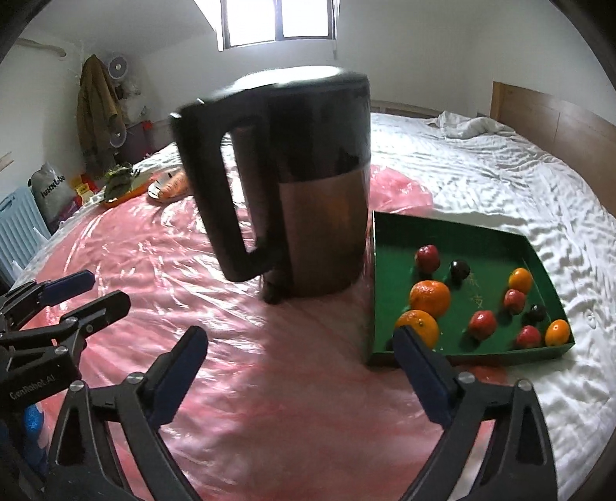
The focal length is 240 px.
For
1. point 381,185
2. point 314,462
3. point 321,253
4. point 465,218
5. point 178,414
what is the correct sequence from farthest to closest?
1. point 381,185
2. point 465,218
3. point 321,253
4. point 178,414
5. point 314,462

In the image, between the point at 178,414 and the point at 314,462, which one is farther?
the point at 178,414

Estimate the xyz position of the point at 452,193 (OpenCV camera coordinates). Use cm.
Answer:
(32.0, -12.9, 45.0)

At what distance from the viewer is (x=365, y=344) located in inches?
8.39

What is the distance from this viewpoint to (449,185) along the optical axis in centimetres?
48.1

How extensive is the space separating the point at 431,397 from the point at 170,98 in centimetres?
245.6

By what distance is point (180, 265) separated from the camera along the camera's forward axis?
11.46 inches

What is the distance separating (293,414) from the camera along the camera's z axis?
5.87 inches

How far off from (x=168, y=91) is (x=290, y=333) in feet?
7.746

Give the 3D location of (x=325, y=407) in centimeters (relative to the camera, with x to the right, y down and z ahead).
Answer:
(1.4, 12.1, 15.6)

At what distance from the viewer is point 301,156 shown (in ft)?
0.542

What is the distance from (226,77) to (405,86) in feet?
4.747

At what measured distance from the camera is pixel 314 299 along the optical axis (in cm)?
26.6

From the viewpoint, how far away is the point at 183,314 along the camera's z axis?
228mm

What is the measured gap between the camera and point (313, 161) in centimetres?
17.0

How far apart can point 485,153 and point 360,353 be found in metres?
0.996

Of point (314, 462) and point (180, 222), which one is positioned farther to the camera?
point (180, 222)

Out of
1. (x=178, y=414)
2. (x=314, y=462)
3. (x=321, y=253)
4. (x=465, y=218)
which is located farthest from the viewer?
(x=465, y=218)

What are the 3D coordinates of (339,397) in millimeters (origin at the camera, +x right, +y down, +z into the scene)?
(26, 117, 164)

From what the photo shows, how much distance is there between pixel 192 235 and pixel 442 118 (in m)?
1.403

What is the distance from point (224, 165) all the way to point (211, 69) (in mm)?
2120

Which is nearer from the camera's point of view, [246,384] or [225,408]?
[225,408]

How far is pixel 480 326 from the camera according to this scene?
0.195 meters
